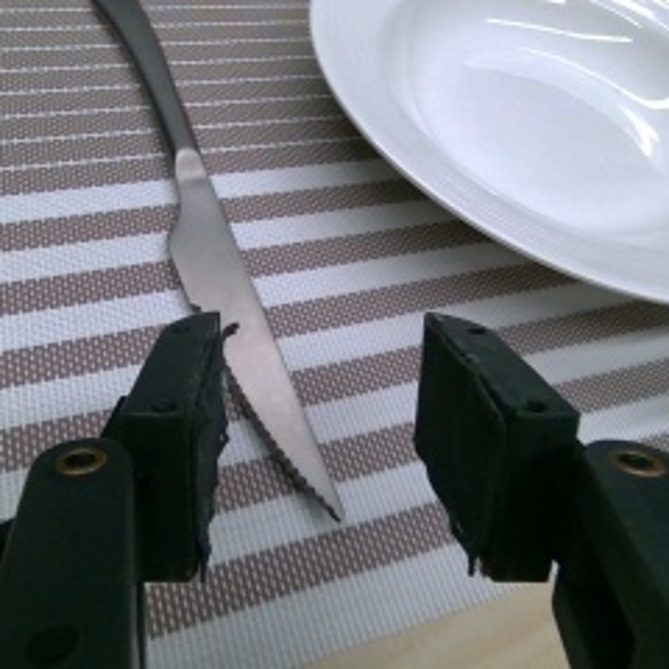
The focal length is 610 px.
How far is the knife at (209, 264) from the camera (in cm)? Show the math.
True span ≈ 2.0 cm
Edge pixels: (178, 277), (238, 253)
Span in pixels = √((238 − 178)² + (277 − 253)²) = 65 px
Depth = focal length × true span ÷ span in pixels = 610 × 2.0 ÷ 65 = 18.8 cm
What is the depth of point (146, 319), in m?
0.176
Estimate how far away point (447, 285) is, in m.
0.201
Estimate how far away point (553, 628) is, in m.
0.149
